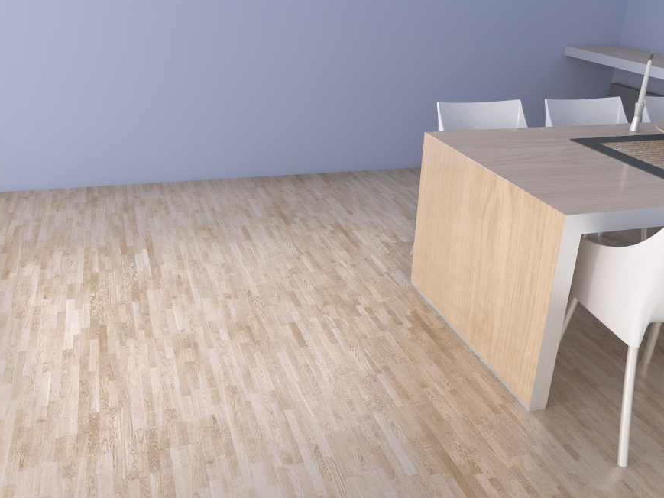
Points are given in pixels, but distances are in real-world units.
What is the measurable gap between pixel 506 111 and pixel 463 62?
1.55 m

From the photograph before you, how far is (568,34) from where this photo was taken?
4.83 m

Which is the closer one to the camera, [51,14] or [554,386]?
[554,386]

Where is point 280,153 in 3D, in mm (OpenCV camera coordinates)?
(-347, -640, 4528)

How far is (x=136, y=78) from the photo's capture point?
160 inches

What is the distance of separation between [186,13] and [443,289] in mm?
2353

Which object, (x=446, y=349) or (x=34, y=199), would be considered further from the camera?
(x=34, y=199)

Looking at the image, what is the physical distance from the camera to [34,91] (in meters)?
3.93

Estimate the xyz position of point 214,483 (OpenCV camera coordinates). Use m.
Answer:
(-0.34, 0.67, 1.95)

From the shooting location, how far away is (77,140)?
4.11 m

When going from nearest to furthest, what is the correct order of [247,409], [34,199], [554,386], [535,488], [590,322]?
[535,488], [247,409], [554,386], [590,322], [34,199]

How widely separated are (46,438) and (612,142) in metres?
2.41

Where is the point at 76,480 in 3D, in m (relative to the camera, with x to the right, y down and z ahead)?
(-0.73, 0.66, 1.94)

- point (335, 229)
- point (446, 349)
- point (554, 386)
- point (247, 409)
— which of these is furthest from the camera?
point (335, 229)

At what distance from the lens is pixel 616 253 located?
2.05 meters

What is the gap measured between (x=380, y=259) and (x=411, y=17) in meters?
1.89

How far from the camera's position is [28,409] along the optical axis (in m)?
2.22

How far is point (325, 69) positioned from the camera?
14.4ft

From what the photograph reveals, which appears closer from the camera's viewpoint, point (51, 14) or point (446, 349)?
point (446, 349)

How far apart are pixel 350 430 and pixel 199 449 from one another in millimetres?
480

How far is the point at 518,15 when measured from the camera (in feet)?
15.3

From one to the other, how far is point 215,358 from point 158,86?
86.7 inches

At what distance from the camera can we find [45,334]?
104 inches
